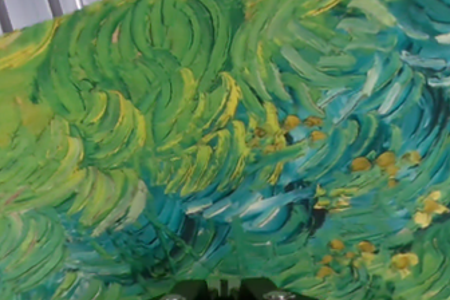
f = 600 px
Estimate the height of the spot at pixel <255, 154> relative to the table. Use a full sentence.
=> The spot at pixel <255, 154> is 0.0 centimetres above the table.
